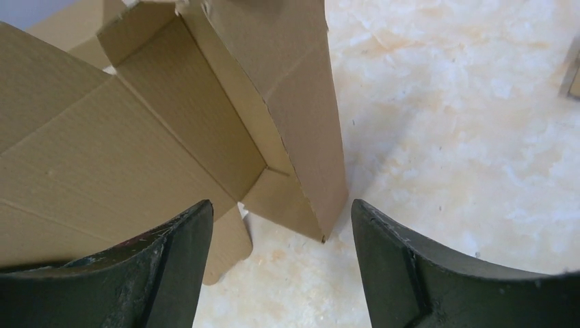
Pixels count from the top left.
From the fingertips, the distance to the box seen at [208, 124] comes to 4 in.
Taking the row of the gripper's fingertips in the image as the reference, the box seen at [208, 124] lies above it.
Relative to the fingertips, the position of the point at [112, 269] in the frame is lower.
